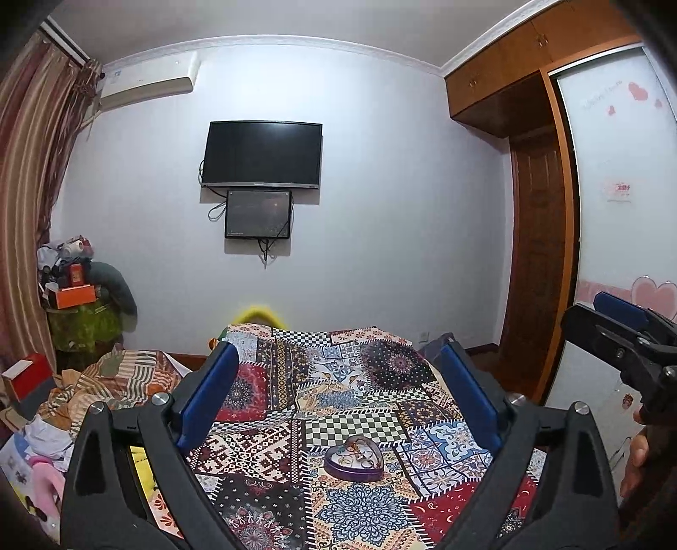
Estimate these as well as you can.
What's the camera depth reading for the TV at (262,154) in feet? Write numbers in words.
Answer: Five feet.
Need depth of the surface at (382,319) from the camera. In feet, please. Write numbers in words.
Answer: Six feet.
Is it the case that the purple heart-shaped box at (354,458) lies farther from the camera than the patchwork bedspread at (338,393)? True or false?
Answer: False.
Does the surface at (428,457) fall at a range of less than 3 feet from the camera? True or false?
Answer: True.
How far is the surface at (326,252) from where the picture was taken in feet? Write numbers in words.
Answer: Five feet.
